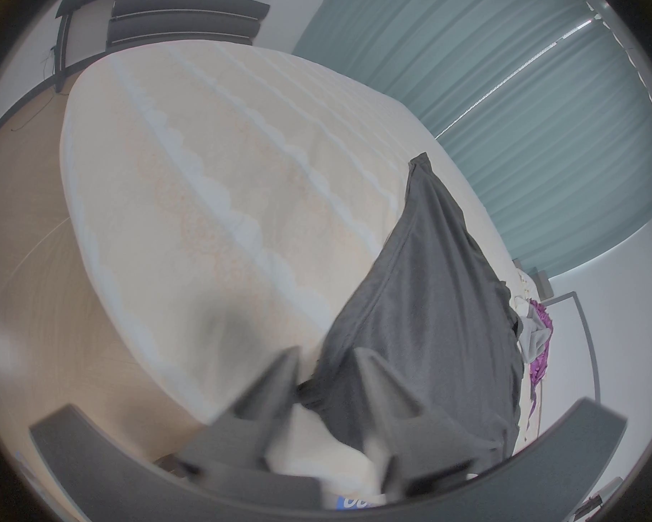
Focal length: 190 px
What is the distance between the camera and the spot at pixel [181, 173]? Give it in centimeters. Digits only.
8.6
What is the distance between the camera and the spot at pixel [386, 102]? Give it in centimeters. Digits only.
57.8
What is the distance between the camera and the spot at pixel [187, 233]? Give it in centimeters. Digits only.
8.0
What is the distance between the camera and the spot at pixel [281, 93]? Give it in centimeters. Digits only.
17.8
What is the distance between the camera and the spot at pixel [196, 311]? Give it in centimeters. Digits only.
7.2
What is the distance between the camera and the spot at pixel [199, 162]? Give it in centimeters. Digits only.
9.4
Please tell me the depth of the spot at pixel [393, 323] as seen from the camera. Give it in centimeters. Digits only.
13.3
